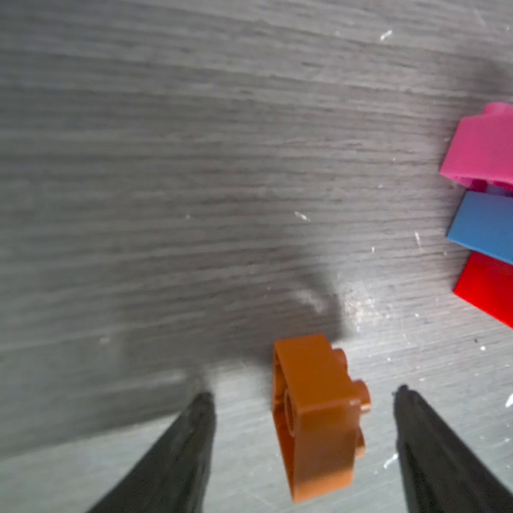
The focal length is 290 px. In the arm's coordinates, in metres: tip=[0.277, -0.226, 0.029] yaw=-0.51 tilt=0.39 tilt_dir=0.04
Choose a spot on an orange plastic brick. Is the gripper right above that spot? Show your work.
Orange plastic brick: at (318, 401)
Going straight down, the gripper lands at: (300, 411)
Error right in the image ≈ -0.001 m
Error up in the image ≈ 0.018 m
Image right, in the arm's axes = (cos(yaw), sin(yaw)) = (cos(-0.51), sin(-0.51)) = (0.873, -0.488)
Image up, in the arm's axes = (-sin(yaw), cos(yaw)) = (0.488, 0.873)
Move = error right × image right + error up × image up = -0.001 × (0.873, -0.488) + 0.018 × (0.488, 0.873) = (0.008, 0.016) m
New position = tip + move = (0.277, -0.226) + (0.008, 0.016) = (0.285, -0.210) m
Length of the move = √(0.008² + 0.016²) = 0.018 m
Lined up (within 0.02 m)? 0.018 < 0.02, so yes
